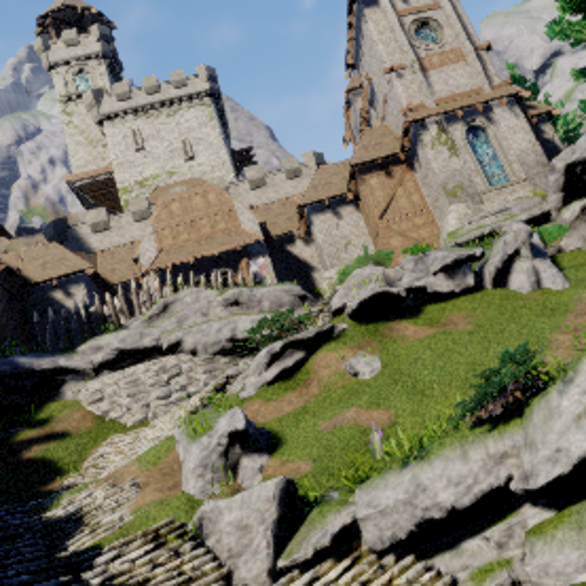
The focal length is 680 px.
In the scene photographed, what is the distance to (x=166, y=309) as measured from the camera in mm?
29709

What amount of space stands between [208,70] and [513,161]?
41110 millimetres

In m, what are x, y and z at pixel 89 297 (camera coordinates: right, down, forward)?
(-10.04, -0.14, 38.91)

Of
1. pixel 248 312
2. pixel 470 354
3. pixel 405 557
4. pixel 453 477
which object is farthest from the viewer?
pixel 248 312

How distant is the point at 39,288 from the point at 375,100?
2090 centimetres

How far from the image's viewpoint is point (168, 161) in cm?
6402

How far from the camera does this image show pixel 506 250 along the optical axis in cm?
2288

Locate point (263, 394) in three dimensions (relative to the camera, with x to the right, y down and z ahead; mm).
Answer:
(-641, 2821, 21112)

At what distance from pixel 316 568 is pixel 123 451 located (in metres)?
12.4

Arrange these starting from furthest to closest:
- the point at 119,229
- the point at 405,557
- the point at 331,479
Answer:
1. the point at 119,229
2. the point at 331,479
3. the point at 405,557

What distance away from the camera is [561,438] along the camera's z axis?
1004 cm

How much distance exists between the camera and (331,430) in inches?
703

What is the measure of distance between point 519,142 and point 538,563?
2714 cm

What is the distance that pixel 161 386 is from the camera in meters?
27.7

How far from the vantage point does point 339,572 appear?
509 inches

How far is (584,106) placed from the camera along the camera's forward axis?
43.5ft

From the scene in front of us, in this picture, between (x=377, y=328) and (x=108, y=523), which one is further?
(x=377, y=328)

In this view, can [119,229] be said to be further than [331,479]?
Yes

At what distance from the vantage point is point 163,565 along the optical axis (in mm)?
15193

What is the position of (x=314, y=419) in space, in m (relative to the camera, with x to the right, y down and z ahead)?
(0.74, 3.22, 18.78)

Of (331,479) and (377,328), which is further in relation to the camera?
(377,328)

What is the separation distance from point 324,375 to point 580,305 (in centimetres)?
801

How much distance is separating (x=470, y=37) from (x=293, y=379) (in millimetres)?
24691
